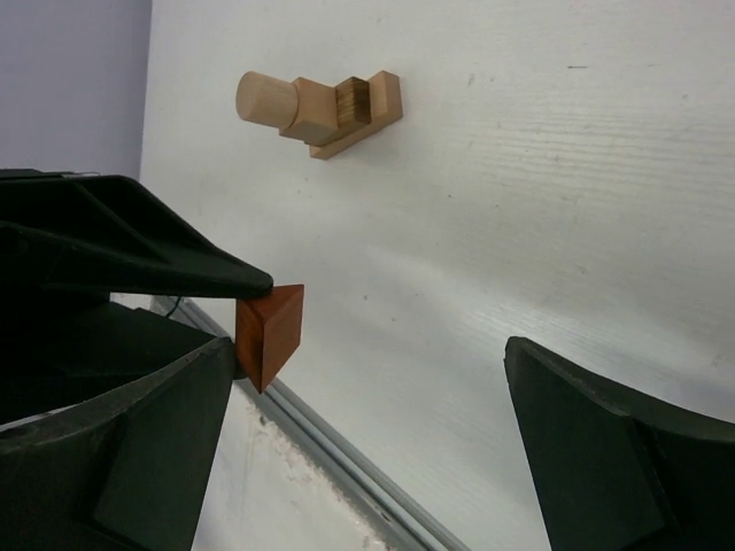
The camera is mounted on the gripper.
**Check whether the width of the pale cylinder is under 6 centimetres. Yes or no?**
yes

